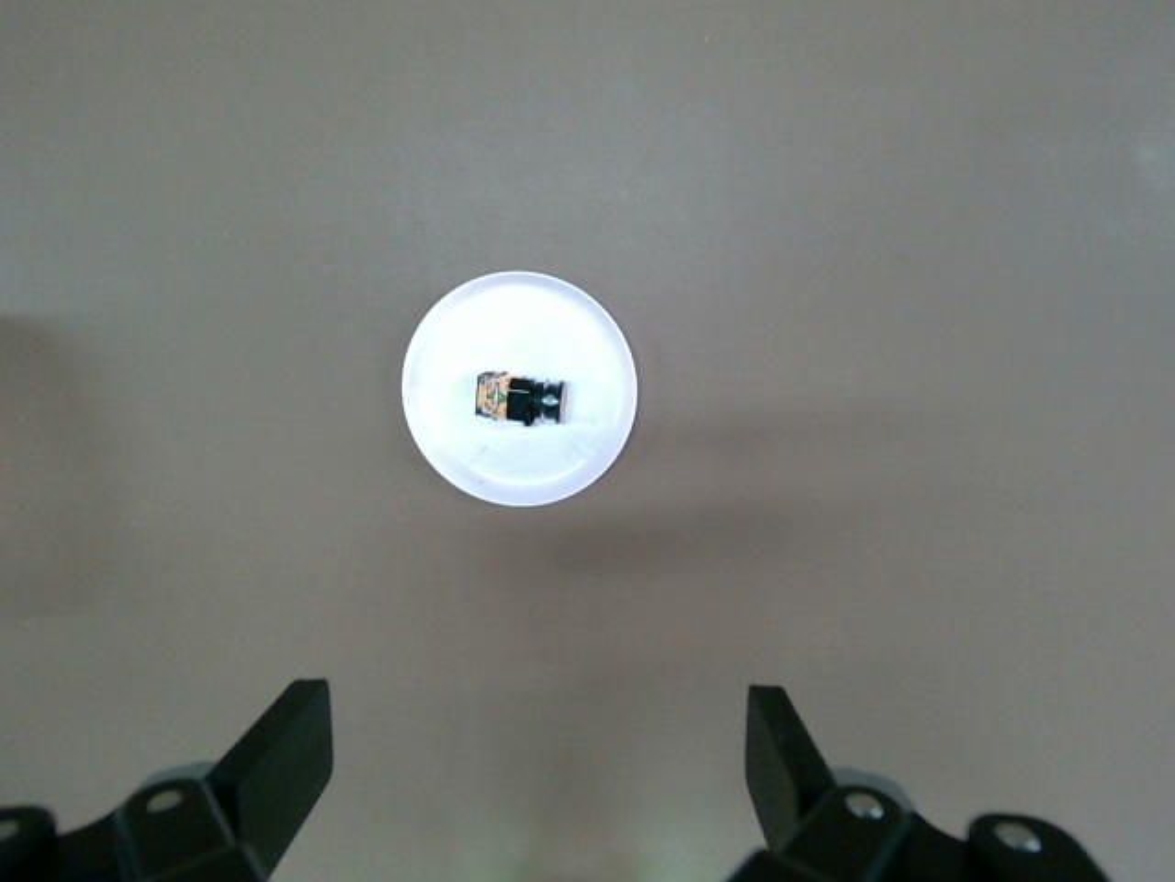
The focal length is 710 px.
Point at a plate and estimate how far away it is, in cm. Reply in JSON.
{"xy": [533, 326], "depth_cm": 56.5}
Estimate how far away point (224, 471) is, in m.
0.59
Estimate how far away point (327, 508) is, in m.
0.60
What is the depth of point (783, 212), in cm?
54.7
